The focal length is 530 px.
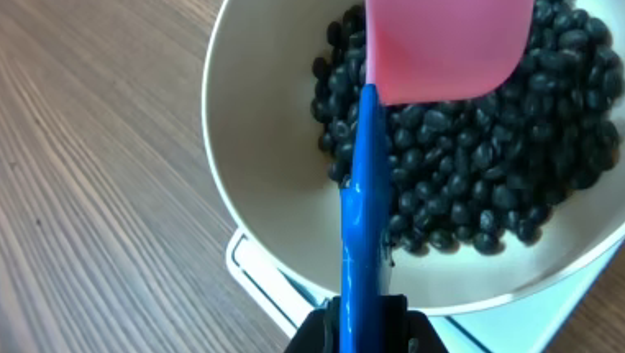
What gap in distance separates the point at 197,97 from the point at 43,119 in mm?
154

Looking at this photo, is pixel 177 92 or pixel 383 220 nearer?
pixel 383 220

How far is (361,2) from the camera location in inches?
9.41

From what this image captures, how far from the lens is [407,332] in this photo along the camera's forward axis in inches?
3.24

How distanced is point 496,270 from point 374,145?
0.106 metres

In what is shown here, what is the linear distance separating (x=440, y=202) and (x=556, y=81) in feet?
0.205

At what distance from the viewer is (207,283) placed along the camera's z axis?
0.317m

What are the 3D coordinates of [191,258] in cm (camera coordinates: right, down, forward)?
(-7.0, 4.8, 32.7)

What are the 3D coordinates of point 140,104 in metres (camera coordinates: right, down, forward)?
(-0.118, -0.050, 0.379)

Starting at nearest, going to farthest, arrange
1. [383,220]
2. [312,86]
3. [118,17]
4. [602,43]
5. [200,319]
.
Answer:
1. [383,220]
2. [602,43]
3. [312,86]
4. [200,319]
5. [118,17]

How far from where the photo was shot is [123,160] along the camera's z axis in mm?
374

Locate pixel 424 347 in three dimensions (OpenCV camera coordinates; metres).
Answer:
(0.016, 0.024, 0.076)

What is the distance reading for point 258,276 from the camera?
279mm

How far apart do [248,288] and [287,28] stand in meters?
0.134

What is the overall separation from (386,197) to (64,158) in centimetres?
36.8

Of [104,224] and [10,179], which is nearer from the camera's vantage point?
[104,224]

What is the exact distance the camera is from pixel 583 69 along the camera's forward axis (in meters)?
0.185

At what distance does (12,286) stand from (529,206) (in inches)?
14.49

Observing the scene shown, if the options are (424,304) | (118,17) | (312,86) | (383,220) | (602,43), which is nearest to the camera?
(383,220)

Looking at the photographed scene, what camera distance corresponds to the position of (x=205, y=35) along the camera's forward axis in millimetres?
362

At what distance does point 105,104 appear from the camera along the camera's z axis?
15.63 inches

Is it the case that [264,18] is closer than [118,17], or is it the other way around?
[264,18]

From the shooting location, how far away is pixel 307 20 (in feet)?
0.756
